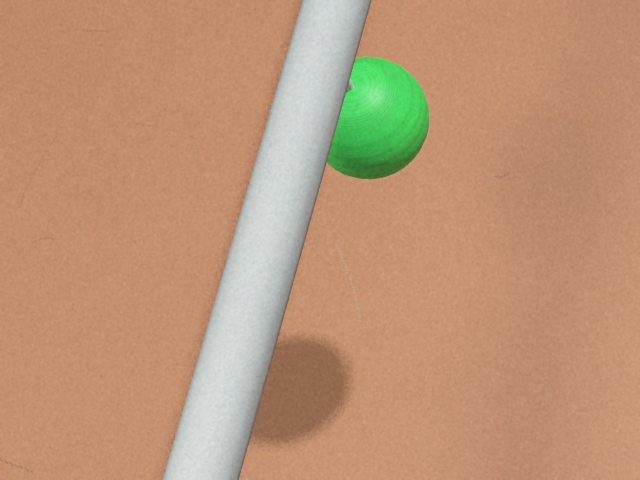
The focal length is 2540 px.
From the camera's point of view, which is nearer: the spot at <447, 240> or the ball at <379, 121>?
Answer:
the ball at <379, 121>
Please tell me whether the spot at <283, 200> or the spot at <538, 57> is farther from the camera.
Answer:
the spot at <538, 57>
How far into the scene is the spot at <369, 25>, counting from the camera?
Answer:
40.4 inches
